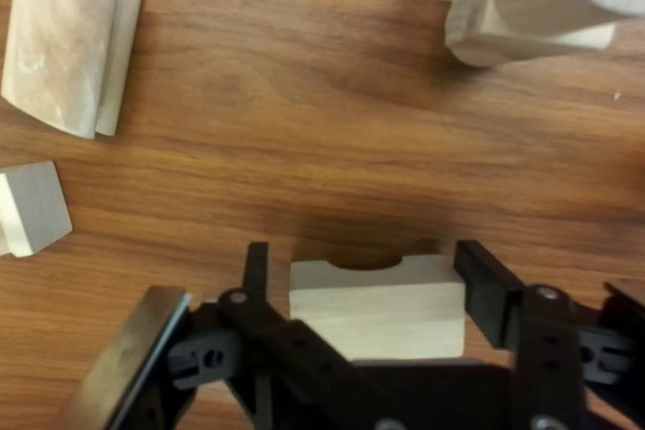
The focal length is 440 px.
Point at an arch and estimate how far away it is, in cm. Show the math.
Location: (378, 320)
Edge pixels: (290, 313), (464, 304)
Size in pixels = sqrt((464 - 290)**2 + (313 - 304)**2) = 174 px
Actual size ~ 6.1 cm
Distance from the camera = focal length * actual size / size in pixels = 440 * 6.1 / 174 = 15.4 cm
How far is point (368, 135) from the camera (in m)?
0.172
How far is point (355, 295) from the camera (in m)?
0.153
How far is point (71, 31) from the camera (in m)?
0.148
